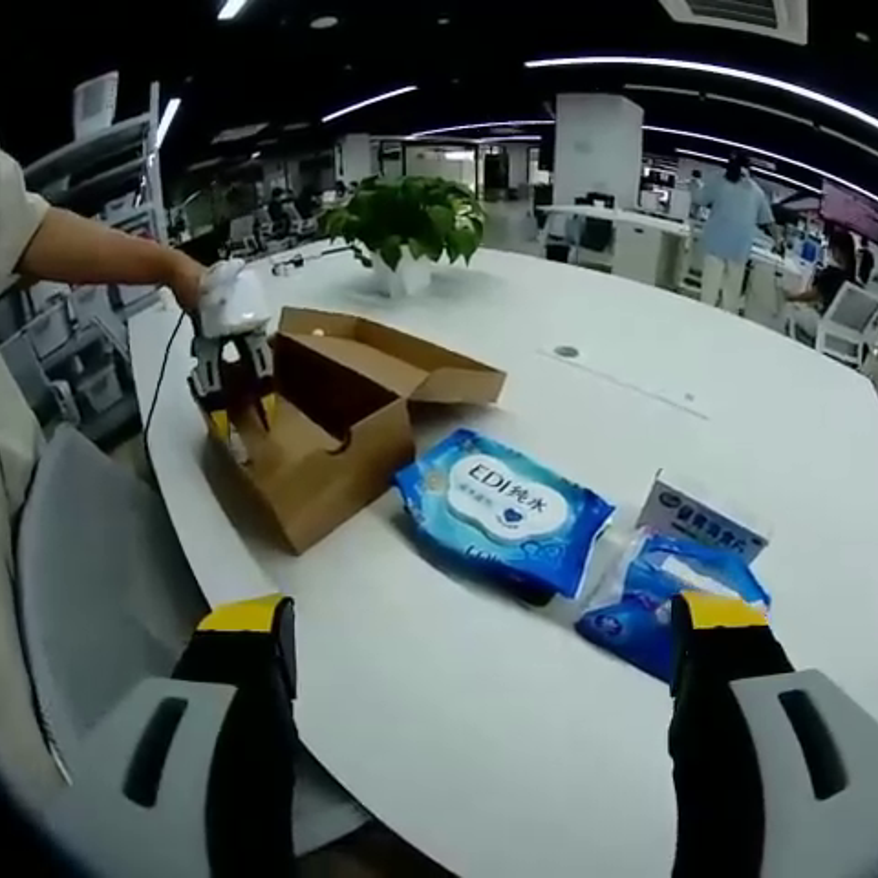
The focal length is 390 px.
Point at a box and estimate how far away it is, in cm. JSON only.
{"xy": [685, 511], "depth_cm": 28.8}
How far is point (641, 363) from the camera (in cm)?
59.4
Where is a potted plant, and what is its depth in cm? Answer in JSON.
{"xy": [399, 224], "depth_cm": 71.0}
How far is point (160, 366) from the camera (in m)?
0.65
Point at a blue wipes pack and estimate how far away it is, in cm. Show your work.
Pixel: (492, 507)
Endpoints: (405, 468), (589, 550)
Size in the image = √((589 - 405)² + (550 - 468)²) = 201 px
True size ≈ 17.1 cm
Distance from the camera = focal length · true size / size in the image = 390 · 17.1 / 201 = 33.2 cm
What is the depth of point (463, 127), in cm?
479.4
